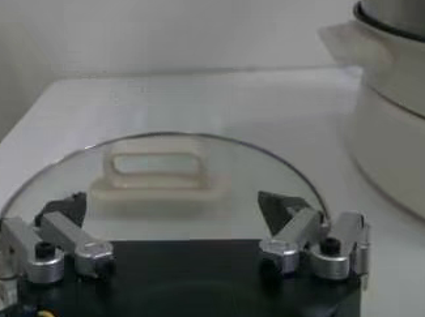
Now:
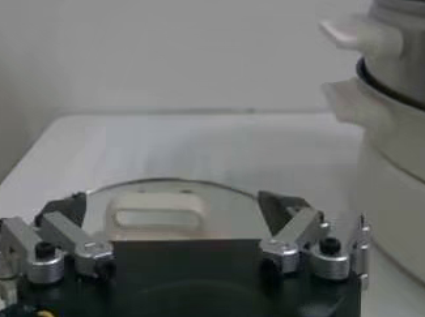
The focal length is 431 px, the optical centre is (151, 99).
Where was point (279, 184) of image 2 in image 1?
[279, 137]
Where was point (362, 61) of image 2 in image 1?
[359, 4]
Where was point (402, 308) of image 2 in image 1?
[399, 241]
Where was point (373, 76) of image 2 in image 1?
[370, 16]
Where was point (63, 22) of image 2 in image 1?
out of view
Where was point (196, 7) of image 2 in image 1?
out of view
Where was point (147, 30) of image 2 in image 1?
out of view
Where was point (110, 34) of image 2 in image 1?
out of view
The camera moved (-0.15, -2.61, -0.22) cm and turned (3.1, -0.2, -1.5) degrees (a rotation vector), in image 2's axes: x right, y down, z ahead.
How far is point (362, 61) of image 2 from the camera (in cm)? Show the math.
Match in image 1: (359, 4)
Lens distortion: small
With the camera's turn undone = (359, 4) rotated by (-3.1, 0.2, 1.5) degrees = (361, 33)
Disparity in y = 33 - 61 = -28 px
Pixels from centre = 33 - 99 = -66 px
Depth = (focal length · move down - pixels from centre · move ahead) / disparity = (431 · (-2.61) - (-66) · (-0.22)) / (-28) = (-1124.91 - 14.52) / (-28) = -1139.43 / (-28) = 40.7 cm
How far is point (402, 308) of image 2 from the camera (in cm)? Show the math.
Match in image 1: (399, 241)
Lens distortion: small
With the camera's turn undone = (399, 241) rotated by (-3.1, 0.2, 1.5) degrees = (402, 274)
Disparity in y = 274 - 308 = -34 px
Pixels from centre = 274 - 99 = 175 px
Depth = (focal length · move down - pixels from centre · move ahead) / disparity = (431 · (-2.61) - 175 · (-0.22)) / (-34) = (-1124.91 - (-38.5)) / (-34) = -1086.41 / (-34) = 32.0 cm
